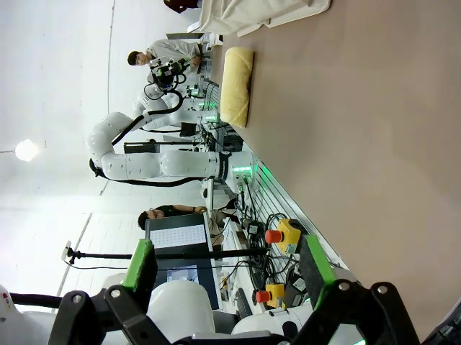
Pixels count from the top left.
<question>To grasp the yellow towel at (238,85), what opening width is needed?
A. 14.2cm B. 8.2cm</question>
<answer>B</answer>
